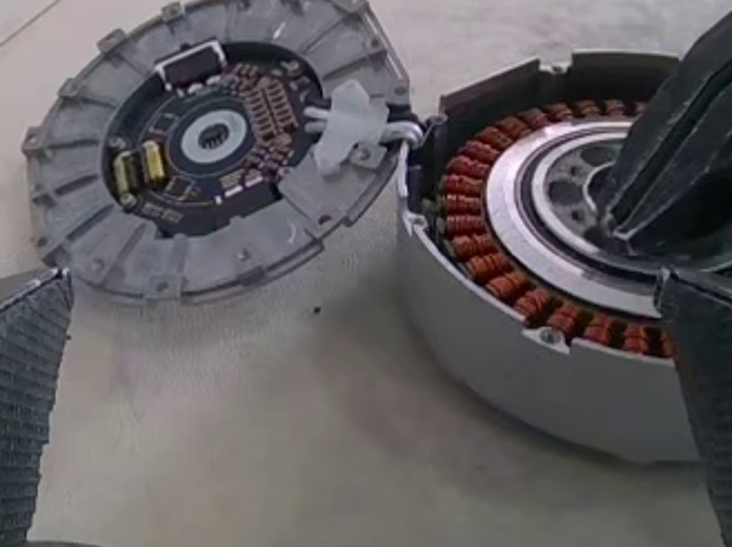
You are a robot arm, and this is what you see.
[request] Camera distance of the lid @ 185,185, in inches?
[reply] ~7.5 in
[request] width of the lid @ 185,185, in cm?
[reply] ~8.8 cm
